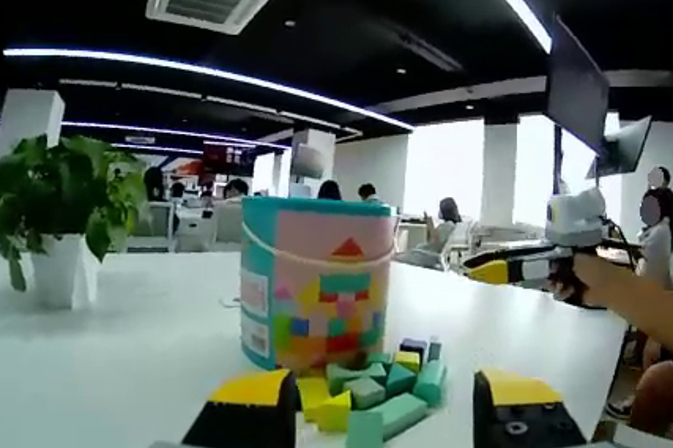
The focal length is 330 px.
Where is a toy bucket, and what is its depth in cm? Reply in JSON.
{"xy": [314, 276], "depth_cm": 33.9}
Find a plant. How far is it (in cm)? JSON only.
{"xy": [100, 210], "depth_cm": 38.4}
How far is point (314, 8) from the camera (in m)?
2.65
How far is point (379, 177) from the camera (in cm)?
623.7
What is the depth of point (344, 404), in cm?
25.7
